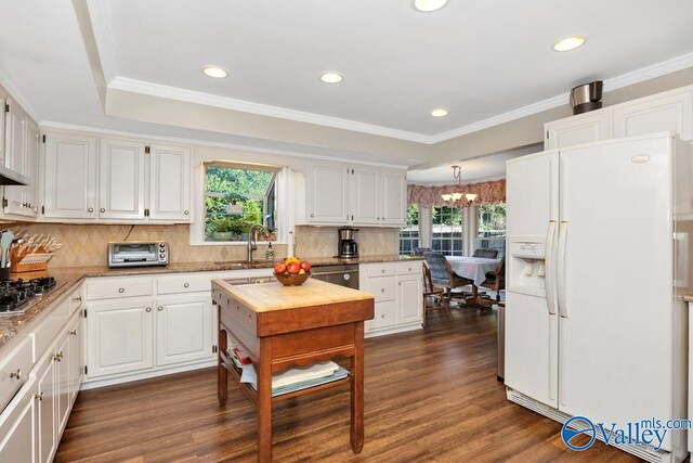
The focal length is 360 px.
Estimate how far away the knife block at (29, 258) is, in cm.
280.9
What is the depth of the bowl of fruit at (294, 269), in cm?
230.7
